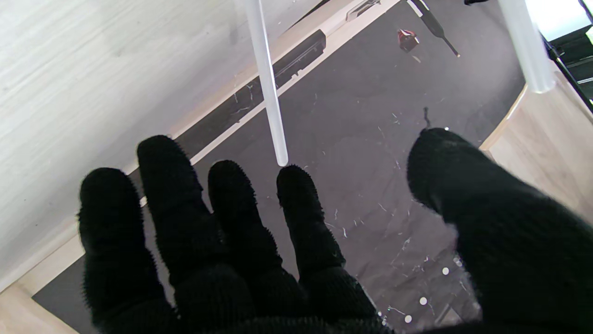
How far does the spot at (157, 58) lie from the point of view of this shot in inches? Return JSON.
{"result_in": 10.0}
Give me the depth of the spot at (102, 84). Measure in inches. Return JSON.
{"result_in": 8.7}
depth of the spot at (367, 125) relative to the spot at (68, 208), how much more
Measure in inches. Return JSON.
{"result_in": 8.8}
Of the two, the spot at (346, 112) and the spot at (96, 156), which one is farther back? Return JSON.
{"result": "spot at (346, 112)"}
I'd like to know the distance between the spot at (96, 156) and the spot at (328, 219). Measure in inches. Return JSON.
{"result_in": 16.8}
The spot at (328, 219) closer than 10 inches to the lens? Return JSON.
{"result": false}
